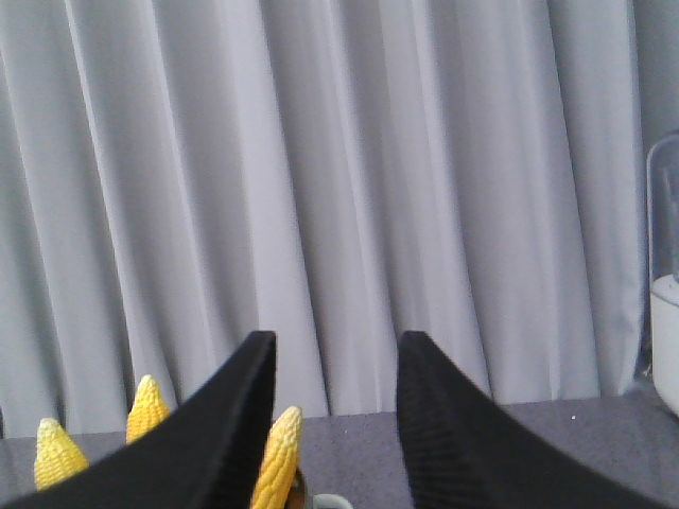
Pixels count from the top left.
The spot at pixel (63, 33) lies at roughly 800 millimeters from the camera.
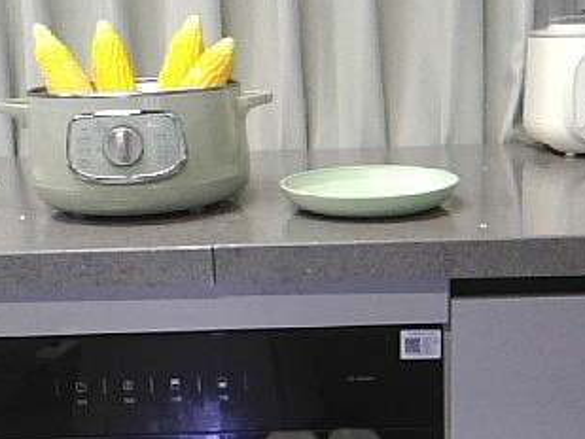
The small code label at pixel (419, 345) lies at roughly 927 millimeters from the camera.
